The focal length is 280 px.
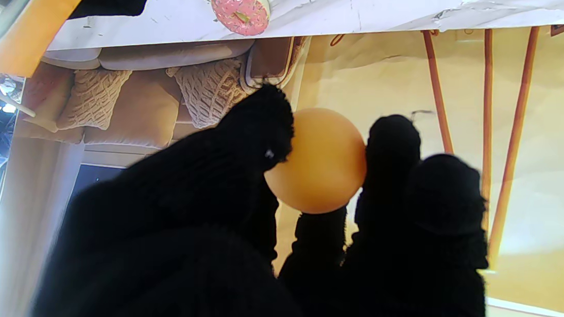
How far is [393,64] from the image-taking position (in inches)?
19.93

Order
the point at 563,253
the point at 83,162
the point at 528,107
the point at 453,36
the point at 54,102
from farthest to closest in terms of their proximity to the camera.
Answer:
the point at 54,102 → the point at 83,162 → the point at 453,36 → the point at 528,107 → the point at 563,253

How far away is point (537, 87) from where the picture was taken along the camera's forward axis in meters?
0.417

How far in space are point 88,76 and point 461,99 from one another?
3.160 ft

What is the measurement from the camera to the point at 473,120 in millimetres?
436

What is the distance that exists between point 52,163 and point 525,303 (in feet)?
3.659

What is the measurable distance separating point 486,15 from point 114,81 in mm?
860

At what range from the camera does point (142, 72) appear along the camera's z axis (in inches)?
30.10

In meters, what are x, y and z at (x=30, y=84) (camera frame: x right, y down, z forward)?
(-0.742, -0.218, 0.847)

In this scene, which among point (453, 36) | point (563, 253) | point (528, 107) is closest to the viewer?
point (563, 253)

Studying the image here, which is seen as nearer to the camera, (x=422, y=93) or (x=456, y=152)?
(x=456, y=152)

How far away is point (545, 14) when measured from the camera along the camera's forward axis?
0.368 meters

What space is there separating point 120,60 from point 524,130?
895 millimetres

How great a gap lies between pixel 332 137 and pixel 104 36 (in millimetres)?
659

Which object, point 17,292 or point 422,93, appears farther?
point 17,292

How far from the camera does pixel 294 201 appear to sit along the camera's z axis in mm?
113

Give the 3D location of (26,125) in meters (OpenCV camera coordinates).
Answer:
(-0.746, -0.096, 0.836)

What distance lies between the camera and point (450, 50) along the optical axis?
475 mm

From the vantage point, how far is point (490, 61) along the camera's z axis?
1.473 feet

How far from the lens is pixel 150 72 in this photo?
0.752 meters

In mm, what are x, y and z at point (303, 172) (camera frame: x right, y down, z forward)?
(8, 5, 107)

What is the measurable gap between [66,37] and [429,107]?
741mm

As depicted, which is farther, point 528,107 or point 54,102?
point 54,102
